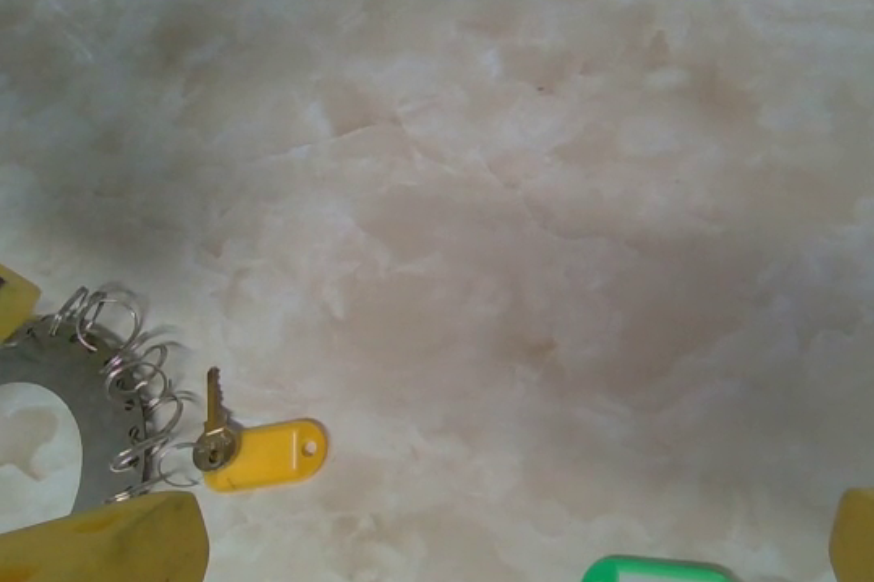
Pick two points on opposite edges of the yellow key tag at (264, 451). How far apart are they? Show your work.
Actual span ≈ 2.2 cm
Edges: (260, 427), (270, 485)
Span in pixels = √((270 - 260)² + (485 - 427)²) = 59 px
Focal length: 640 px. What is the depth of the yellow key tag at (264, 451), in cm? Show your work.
Depth = focal length · actual span / span in pixels = 640 · 2.2 / 59 = 23.9 cm
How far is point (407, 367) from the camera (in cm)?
24.1
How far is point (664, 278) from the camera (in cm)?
23.7
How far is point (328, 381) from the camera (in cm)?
24.5
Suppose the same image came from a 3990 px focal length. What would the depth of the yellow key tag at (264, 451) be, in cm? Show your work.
Depth = focal length · actual span / span in pixels = 3990 · 2.2 / 59 = 148.8 cm
